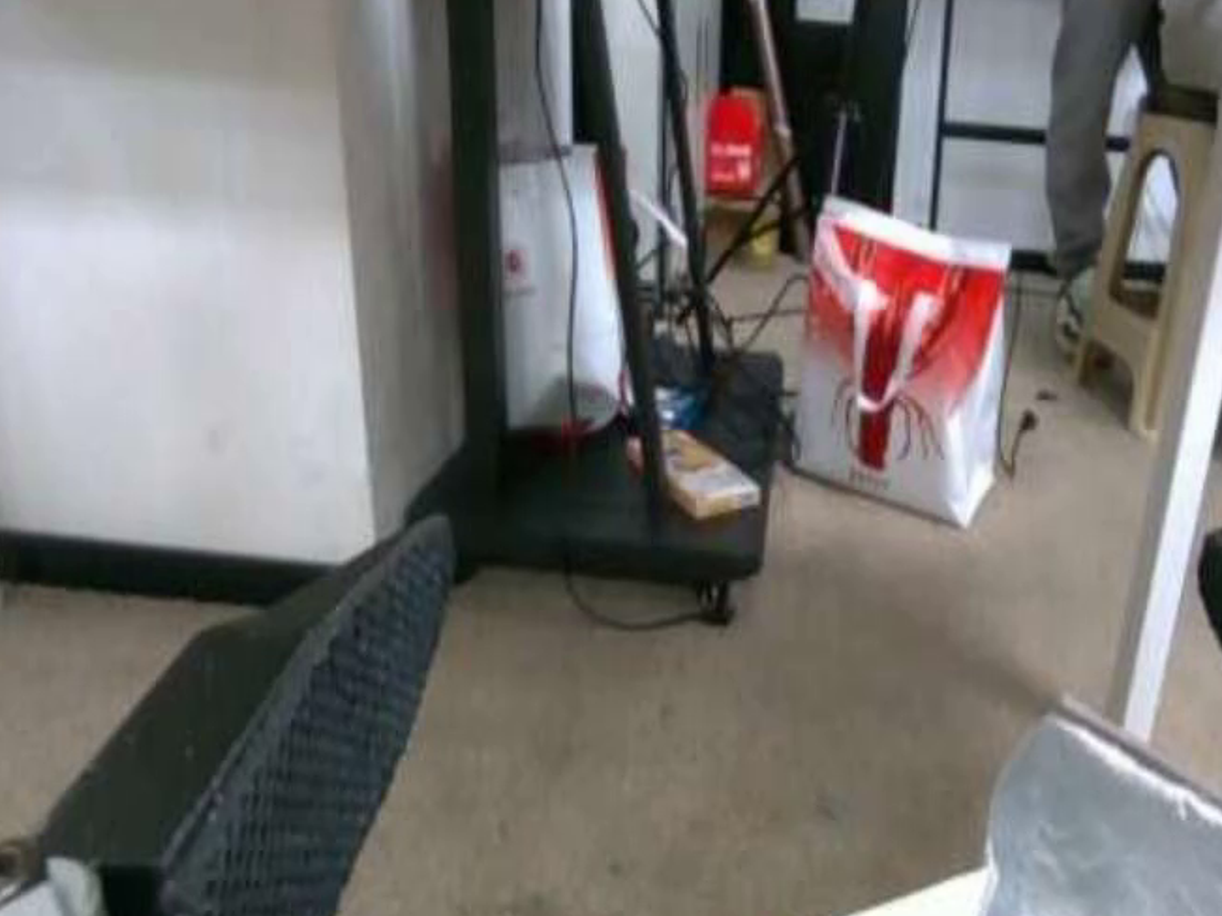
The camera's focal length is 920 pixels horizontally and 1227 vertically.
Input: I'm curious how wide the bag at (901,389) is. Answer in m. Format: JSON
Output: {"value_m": 0.29}
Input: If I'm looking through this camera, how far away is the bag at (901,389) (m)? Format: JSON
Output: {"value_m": 1.30}
